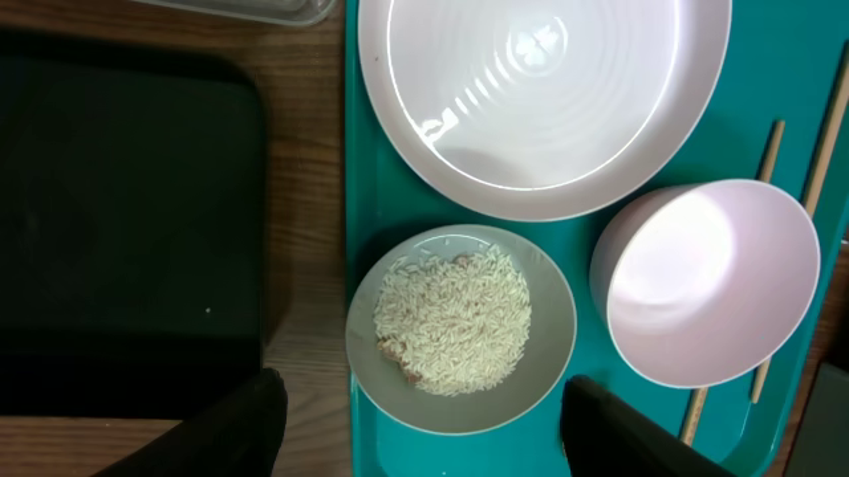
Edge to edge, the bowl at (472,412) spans 121 mm.
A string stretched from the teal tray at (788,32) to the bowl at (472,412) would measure 280 mm.
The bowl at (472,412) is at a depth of 247 mm.
